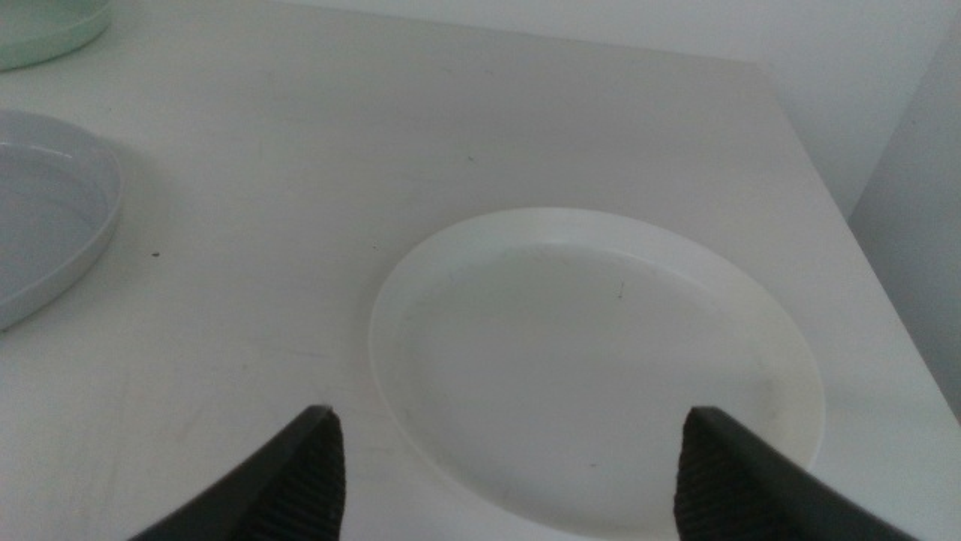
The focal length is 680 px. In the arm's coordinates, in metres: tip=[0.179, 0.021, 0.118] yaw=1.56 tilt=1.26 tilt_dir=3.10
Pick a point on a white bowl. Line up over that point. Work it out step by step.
White bowl: at (601, 361)
Where the gripper would land: below the picture
Offset right in the picture ≈ 0.057 m
Offset up in the picture ≈ 0.139 m
Picture right, in the arm's axes = (cos(yaw), sin(yaw)) = (cos(1.56), sin(1.56)) = (0.011, 1.000)
Picture up, in the arm's axes = (-sin(yaw), cos(yaw)) = (-1.000, 0.011)
Move = offset right × picture right + offset up × picture up = 0.057 × (0.011, 1.000) + 0.139 × (-1.000, 0.011) = (-0.138, 0.059) m
New position = tip + move = (0.179, 0.021) + (-0.138, 0.059) = (0.041, 0.080) m
Distance to move = √((-0.138)² + 0.059²) = 0.150 m
Lined up before the move (within 0.02 m)? 0.150 ≥ 0.02, so no
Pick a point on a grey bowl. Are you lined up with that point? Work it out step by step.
Grey bowl: at (38, 211)
Where the gripper would land: below the picture
Offset right in the picture ≈ -0.222 m
Offset up in the picture ≈ 0.216 m
Picture right, in the arm's axes = (cos(yaw), sin(yaw)) = (cos(1.56), sin(1.56)) = (0.011, 1.000)
Picture up, in the arm's axes = (-sin(yaw), cos(yaw)) = (-1.000, 0.011)
Move = offset right × picture right + offset up × picture up = -0.222 × (0.011, 1.000) + 0.216 × (-1.000, 0.011) = (-0.218, -0.220) m
New position = tip + move = (0.179, 0.021) + (-0.218, -0.220) = (-0.039, -0.199) m
Distance to move = √((-0.218)² + (-0.220)²) = 0.310 m
Lined up (within 0.02 m)? 0.310 ≥ 0.02, so no
